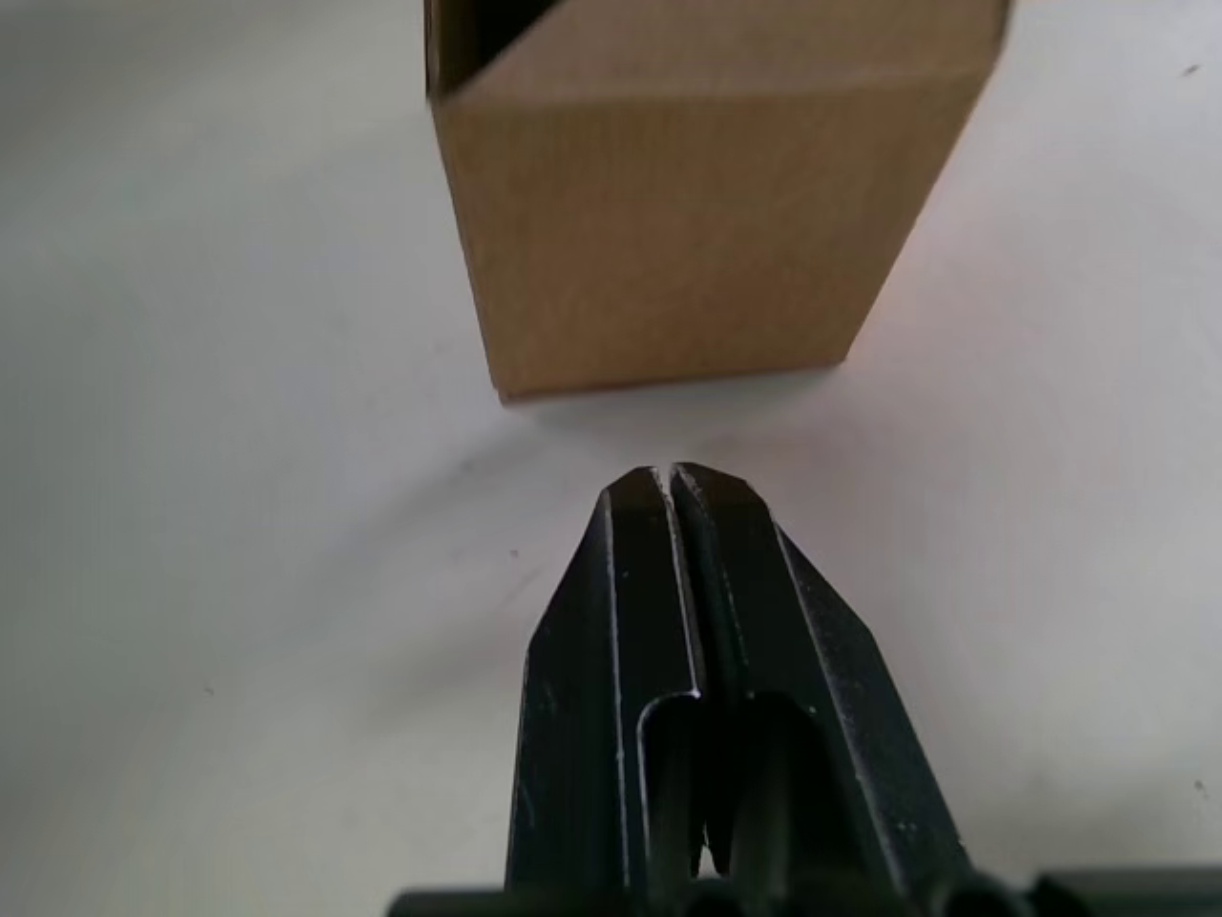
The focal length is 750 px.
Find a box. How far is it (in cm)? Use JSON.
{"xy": [694, 180], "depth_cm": 9.2}
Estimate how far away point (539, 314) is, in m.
0.115
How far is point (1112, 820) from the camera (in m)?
0.100
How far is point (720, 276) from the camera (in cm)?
11.0
